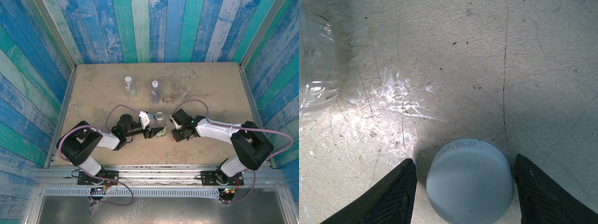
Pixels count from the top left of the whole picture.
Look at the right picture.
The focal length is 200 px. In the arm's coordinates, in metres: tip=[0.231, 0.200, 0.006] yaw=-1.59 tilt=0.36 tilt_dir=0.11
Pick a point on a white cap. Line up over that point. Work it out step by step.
White cap: pixel (469, 181)
Going straight down, the gripper lands at: (465, 168)
Gap right in the image ≈ 0.002 m
Gap up in the image ≈ -0.002 m
Image right, in the arm's axes = (cos(yaw), sin(yaw)) = (cos(-1.59), sin(-1.59)) = (-0.019, -1.000)
Image up, in the arm's axes = (-sin(yaw), cos(yaw)) = (1.000, -0.019)
Move = gap right × image right + gap up × image up = 0.002 × (-0.019, -1.000) + (-0.002) × (1.000, -0.019) = (-0.002, -0.002) m
Target = tip + move = (0.231, 0.200) + (-0.002, -0.002) = (0.229, 0.198) m
Length of the move = √((-0.002)² + (-0.002)²) = 0.003 m
Already lined up (within 0.02 m)? 0.003 < 0.02, so yes
